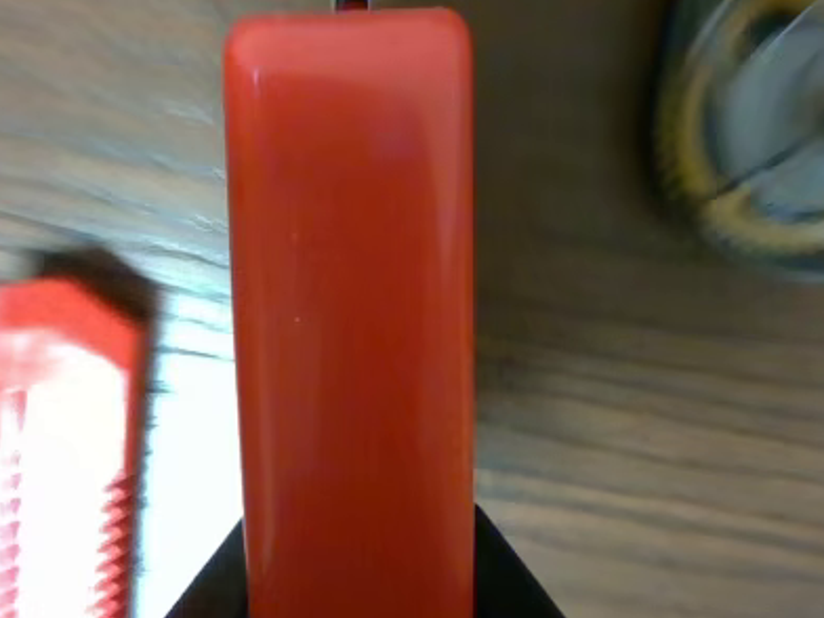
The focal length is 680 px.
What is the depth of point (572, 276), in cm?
11.3
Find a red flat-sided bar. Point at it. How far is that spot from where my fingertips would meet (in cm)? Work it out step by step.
Where the fingertips would meet: at (372, 556), depth ≈ 9.5 cm
Red flat-sided bar: at (349, 129), depth ≈ 6.1 cm
Ahead = object depth - fingertip depth = 6.1 - 9.5 = -3.4 cm
Right of the fingertips ≈ -0.2 cm
Down from the fingertips ≈ -5.1 cm
Total distance = √(ahead² + right² + down²) = √((-3.4)² + (-0.2)² + (-5.1)²) = 6.1 cm
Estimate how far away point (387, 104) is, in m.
0.061
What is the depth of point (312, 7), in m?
0.102
